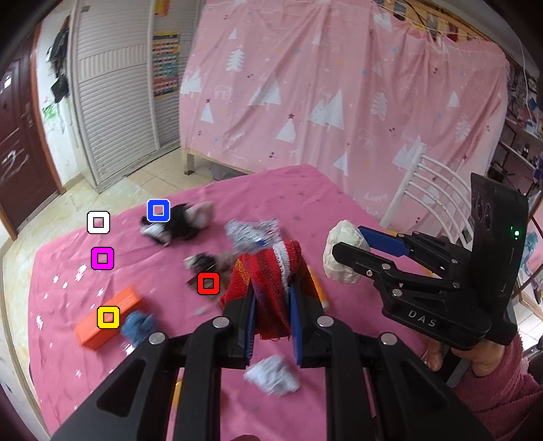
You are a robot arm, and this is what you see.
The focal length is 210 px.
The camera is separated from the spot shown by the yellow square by 142 millimetres.
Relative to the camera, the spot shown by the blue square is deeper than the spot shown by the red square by 77 millimetres.
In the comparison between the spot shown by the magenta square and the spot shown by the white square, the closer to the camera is the spot shown by the magenta square.
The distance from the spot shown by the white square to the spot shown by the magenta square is 82 millimetres.
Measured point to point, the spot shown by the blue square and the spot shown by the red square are 158 millimetres apart.
